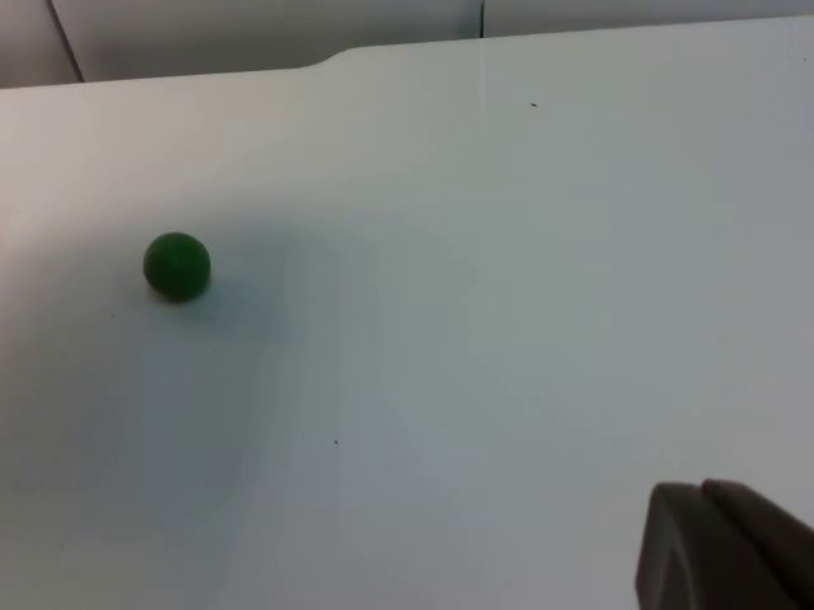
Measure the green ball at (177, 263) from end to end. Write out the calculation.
True span ≈ 4.4 cm
Endpoints: (177, 233), (177, 300)
Span in pixels = 300 - 233 = 67 px
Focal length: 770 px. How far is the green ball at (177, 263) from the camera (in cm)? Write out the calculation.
Depth = focal length × true span / span in pixels = 770 × 4.4 / 67 = 50.6 cm
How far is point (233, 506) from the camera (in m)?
0.42
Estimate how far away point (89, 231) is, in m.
0.58
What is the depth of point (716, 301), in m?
0.50
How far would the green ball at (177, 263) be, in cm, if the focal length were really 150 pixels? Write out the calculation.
Depth = focal length × true span / span in pixels = 150 × 4.4 / 67 = 9.9 cm
